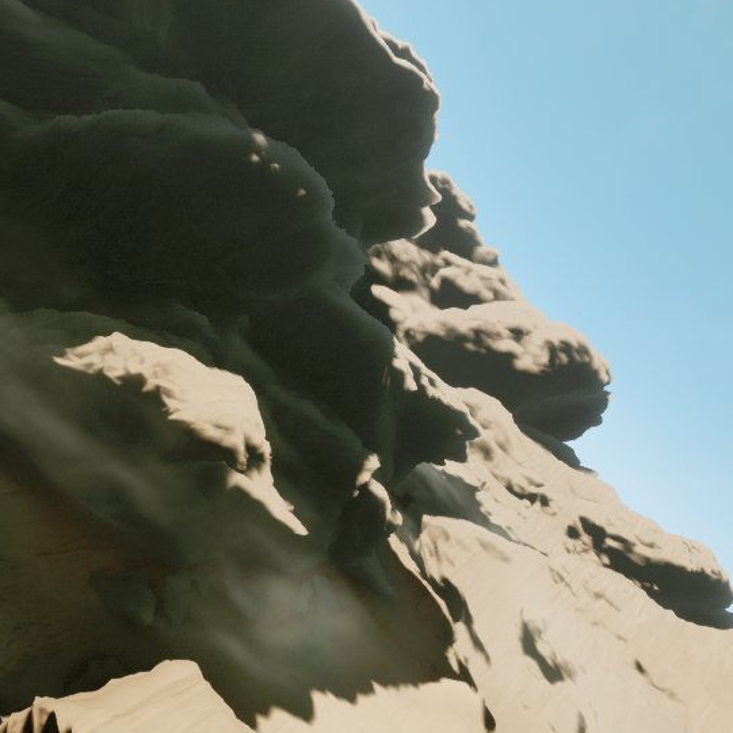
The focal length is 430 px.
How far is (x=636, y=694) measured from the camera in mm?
34973

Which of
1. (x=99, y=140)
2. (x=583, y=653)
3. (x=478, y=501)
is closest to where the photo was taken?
(x=99, y=140)

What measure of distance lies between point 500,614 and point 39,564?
41452 millimetres

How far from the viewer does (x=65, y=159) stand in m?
29.0

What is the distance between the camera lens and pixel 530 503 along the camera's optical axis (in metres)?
65.7

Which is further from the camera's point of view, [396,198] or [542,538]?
[396,198]

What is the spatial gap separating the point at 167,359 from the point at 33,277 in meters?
14.5

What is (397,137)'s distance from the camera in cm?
5232

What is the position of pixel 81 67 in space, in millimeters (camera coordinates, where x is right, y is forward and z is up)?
(-25791, 37493, 27086)

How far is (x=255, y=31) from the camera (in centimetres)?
4348

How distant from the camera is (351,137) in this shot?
5000 centimetres

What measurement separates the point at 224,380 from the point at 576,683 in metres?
38.3

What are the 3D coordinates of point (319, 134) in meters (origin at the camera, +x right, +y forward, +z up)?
(-5.20, 46.06, 24.93)

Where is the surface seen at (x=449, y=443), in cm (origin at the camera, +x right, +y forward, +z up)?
(920, 4973, -871)

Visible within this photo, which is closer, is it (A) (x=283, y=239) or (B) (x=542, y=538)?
(A) (x=283, y=239)

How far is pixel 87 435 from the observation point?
20.7m

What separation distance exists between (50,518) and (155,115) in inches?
1161

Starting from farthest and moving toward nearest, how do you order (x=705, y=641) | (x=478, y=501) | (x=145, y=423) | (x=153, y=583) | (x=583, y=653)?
(x=478, y=501) > (x=705, y=641) > (x=583, y=653) > (x=153, y=583) > (x=145, y=423)

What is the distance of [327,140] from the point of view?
155ft

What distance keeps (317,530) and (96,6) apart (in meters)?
57.6

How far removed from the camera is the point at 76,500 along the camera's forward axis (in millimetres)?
21985

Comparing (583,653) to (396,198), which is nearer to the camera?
(583,653)

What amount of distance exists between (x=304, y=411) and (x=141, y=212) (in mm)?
18319
